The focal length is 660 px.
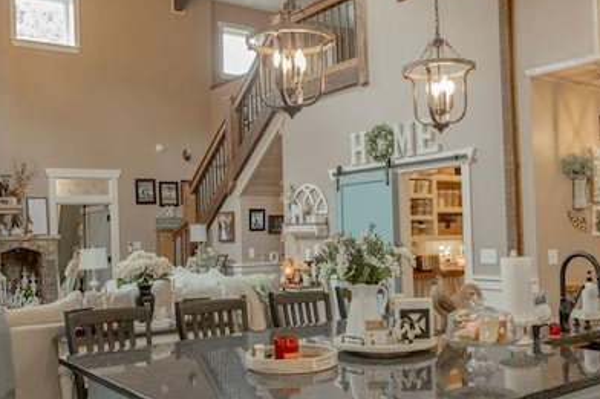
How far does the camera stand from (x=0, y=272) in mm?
9446

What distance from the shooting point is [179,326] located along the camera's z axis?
353 cm

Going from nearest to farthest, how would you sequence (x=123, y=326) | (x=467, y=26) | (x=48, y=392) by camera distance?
(x=123, y=326)
(x=48, y=392)
(x=467, y=26)

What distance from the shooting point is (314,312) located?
14.2 feet

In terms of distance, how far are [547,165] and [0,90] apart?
8107 millimetres

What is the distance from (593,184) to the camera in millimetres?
6159

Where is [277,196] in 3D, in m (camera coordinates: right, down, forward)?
(-0.34, -0.04, 10.26)

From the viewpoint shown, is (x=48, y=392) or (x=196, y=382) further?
(x=48, y=392)

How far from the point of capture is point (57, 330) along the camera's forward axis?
5.20 metres

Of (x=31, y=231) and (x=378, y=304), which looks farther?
(x=31, y=231)

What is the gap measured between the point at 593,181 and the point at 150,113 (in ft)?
25.5

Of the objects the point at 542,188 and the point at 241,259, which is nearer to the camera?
the point at 542,188

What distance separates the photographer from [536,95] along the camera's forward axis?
5900 mm

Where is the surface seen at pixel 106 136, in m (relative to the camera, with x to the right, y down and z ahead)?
(-3.20, -1.03, 11.13)

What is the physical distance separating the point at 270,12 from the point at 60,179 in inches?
207

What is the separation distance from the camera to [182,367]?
2.71 metres

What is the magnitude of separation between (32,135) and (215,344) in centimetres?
827

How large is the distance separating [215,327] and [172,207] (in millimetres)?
7955

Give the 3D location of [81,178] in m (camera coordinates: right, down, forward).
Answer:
(-3.49, -0.34, 10.79)

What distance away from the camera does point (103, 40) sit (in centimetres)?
1119

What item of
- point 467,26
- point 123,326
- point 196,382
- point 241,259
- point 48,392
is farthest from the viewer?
point 241,259

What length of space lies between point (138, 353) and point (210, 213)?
756 centimetres

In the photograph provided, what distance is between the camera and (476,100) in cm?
640
